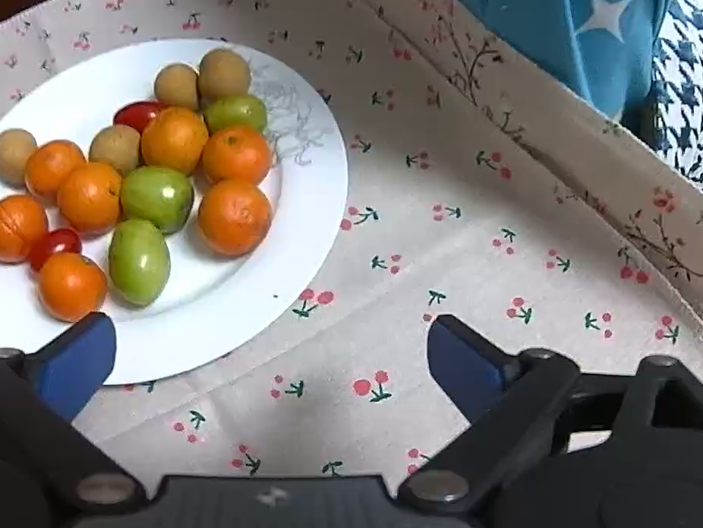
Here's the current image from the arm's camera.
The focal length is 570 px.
If the arm picks up the orange at pixel (234,210) and sets it down on the red cherry tomato at pixel (57,241), is its sideways motion in the image rightward?
Answer:
no
If you sort the red cherry tomato at pixel (57,241) and the orange at pixel (234,210) by negative x ascending, which is at index 0, the red cherry tomato at pixel (57,241) or the orange at pixel (234,210)?
Answer:
the orange
